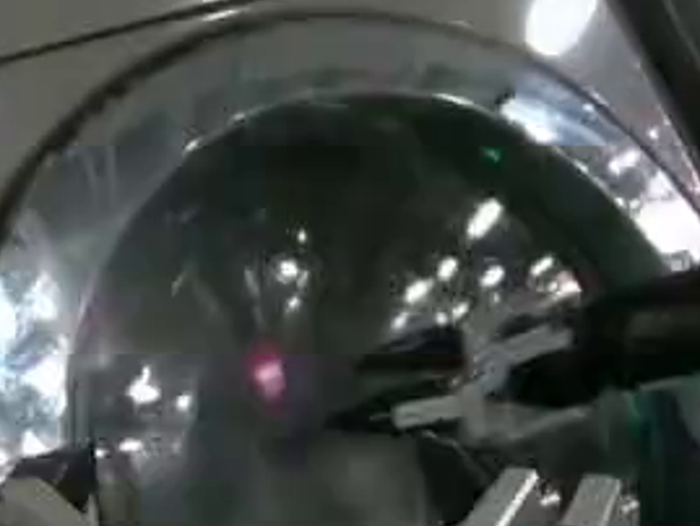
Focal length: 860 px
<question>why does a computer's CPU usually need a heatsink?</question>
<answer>It draws heat away from the chip so it doesn't overheat and slow down or shut off.</answer>
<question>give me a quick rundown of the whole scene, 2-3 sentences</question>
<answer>A large, dark, glossy round surface with a paler rim fills most of the view, and it looks like an appliance door. It mirrors many white lights, along with a pinkish-red glow and a small green spot. Pale finger-like gripper parts show along the bottom edge.</answer>
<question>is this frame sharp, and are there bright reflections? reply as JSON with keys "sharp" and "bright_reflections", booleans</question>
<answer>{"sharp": false, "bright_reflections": true}</answer>
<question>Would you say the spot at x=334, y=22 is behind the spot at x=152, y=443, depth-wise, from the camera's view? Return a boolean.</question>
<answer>true</answer>
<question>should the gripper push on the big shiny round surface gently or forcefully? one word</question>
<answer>Gently</answer>
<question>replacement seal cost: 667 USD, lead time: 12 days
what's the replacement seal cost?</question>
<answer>667 USD</answer>
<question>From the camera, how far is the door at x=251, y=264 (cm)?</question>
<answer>56.9 cm</answer>
